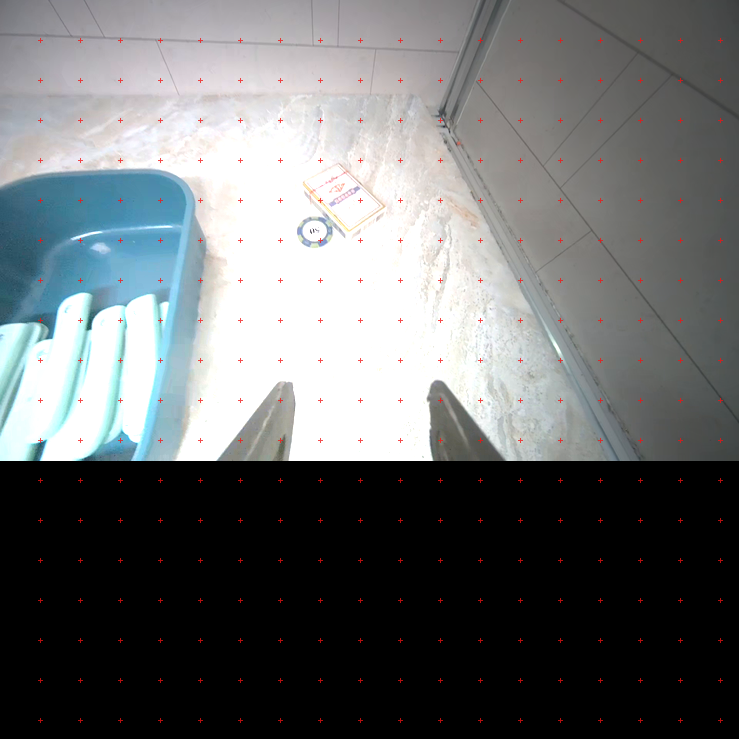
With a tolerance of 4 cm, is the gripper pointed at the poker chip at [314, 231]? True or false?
false

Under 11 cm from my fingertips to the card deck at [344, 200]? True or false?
false

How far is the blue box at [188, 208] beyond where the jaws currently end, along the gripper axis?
14.6 cm

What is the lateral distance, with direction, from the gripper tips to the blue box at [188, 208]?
left: 14.7 cm

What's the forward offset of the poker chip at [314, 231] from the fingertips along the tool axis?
20.7 cm

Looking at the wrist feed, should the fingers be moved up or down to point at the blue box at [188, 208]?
up

